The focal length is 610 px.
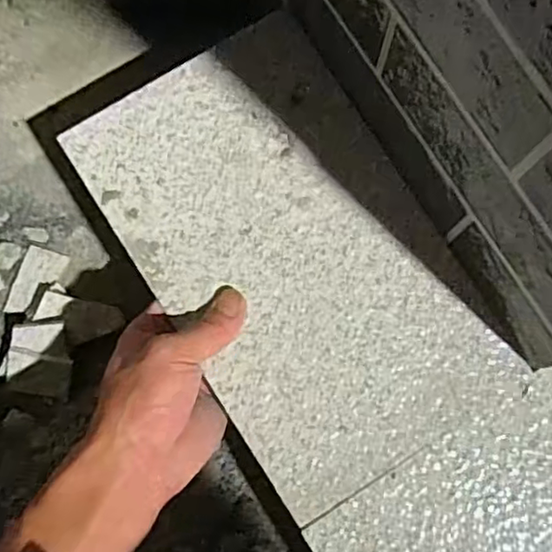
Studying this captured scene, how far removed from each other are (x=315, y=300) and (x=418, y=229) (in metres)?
0.085

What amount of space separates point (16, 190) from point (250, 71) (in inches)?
8.74

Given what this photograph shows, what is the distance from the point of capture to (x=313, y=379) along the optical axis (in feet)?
1.273

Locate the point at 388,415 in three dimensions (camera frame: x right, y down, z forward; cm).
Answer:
(7.2, 8.9, 38.3)

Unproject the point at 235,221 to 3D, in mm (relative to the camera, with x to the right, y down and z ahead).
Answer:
(-26, -35, 407)

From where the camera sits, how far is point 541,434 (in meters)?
0.378

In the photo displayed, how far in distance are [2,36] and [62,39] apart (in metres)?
0.048

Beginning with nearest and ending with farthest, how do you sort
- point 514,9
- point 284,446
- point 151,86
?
point 514,9 < point 284,446 < point 151,86

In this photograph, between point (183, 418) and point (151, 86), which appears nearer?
point (183, 418)

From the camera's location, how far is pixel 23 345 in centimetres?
45.7

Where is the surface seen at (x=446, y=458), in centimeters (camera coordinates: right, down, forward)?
(10.8, 11.6, 37.6)

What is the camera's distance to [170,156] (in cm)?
41.5

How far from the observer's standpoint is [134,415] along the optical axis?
0.340 meters

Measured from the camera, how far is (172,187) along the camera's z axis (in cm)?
41.1

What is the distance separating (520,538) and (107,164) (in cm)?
35.7

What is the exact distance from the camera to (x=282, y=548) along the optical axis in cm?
44.9

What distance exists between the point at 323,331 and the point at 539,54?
21.8 centimetres

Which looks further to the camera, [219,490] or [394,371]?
[219,490]

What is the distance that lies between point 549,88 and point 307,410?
238 mm

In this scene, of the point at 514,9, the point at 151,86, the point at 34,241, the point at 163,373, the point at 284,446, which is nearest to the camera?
the point at 514,9

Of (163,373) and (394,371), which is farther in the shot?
(394,371)

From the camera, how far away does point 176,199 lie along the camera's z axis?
0.409 m

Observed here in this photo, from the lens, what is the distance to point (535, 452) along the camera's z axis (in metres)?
0.376
